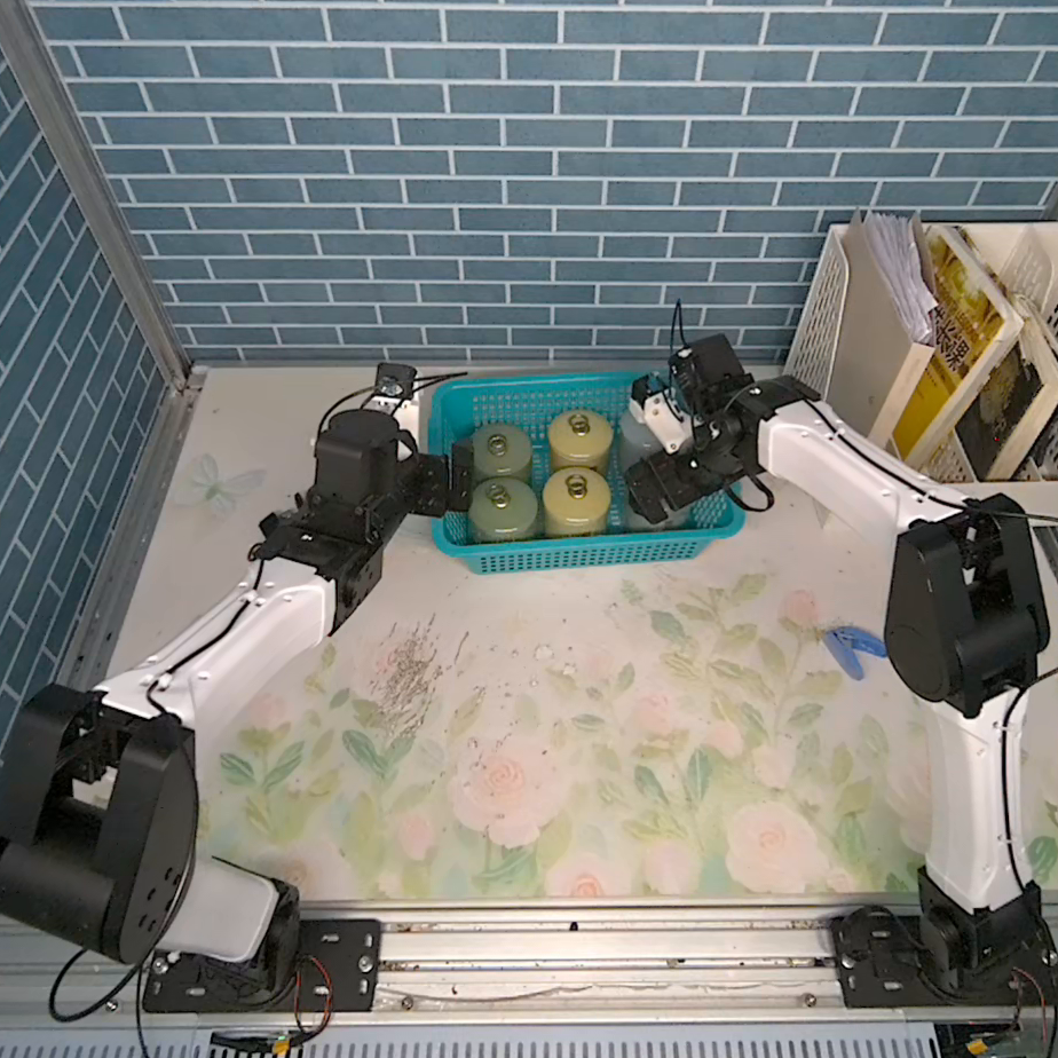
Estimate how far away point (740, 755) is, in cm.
87.9
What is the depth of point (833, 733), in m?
0.895
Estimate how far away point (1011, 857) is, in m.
0.633
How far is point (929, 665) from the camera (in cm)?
56.9
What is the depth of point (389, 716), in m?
0.903
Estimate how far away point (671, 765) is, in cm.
87.1
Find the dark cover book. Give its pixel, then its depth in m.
(1025, 384), 0.954 m
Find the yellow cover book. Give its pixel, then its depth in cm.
(976, 317), 94.6 cm
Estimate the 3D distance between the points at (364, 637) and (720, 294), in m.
0.657
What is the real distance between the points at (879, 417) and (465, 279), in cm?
56.4
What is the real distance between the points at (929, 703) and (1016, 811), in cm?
13.3
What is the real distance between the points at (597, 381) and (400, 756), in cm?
50.3
